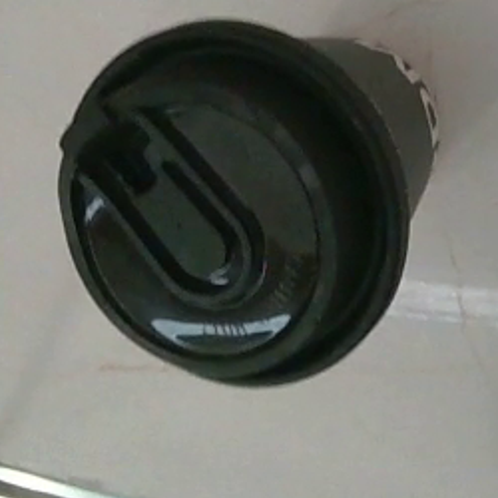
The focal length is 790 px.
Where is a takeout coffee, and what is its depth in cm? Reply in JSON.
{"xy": [238, 200], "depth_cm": 16.9}
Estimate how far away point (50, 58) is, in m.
0.328
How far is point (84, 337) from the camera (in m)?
0.355
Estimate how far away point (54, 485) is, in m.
0.385
